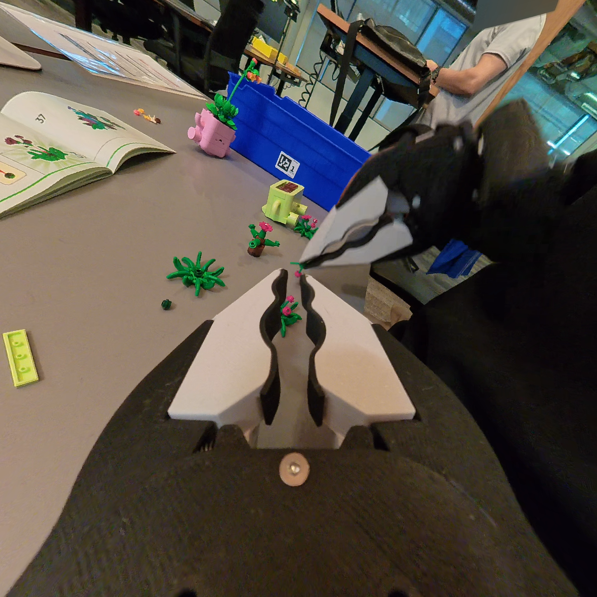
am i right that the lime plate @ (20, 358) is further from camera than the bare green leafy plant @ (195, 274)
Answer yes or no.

No

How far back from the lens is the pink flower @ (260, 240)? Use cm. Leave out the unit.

26.7

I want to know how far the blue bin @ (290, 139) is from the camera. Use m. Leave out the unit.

0.432

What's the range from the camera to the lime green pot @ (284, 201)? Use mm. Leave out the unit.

336

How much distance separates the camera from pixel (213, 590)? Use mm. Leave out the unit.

37

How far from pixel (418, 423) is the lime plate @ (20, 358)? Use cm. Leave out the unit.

18.0

